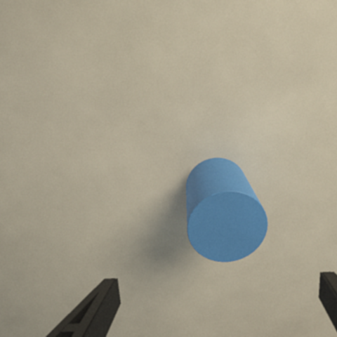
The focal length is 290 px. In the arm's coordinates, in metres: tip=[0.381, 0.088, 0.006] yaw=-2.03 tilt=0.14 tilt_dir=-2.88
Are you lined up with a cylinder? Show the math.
Cylinder: at (223, 212)
Where the gripper would land: (205, 204)
Offset right in the picture ≈ 0.011 m
Offset up in the picture ≈ -0.007 m
Picture right, in the arm's axes = (cos(yaw), sin(yaw)) = (cos(-2.03), sin(-2.03)) = (-0.443, -0.896)
Picture up, in the arm's axes = (-sin(yaw), cos(yaw)) = (0.896, -0.443)
Move = offset right * picture right + offset up * picture up = 0.011 * (-0.443, -0.896) + (-0.007) * (0.896, -0.443) = (-0.011, -0.007) m
Target = tip + move = (0.381, 0.088) + (-0.011, -0.007) = (0.370, 0.081) m
Length of the move = sqrt((-0.011)^2 + (-0.007)^2) = 0.013 m
Lined up (within 0.02 m)? 0.013 < 0.02, so yes
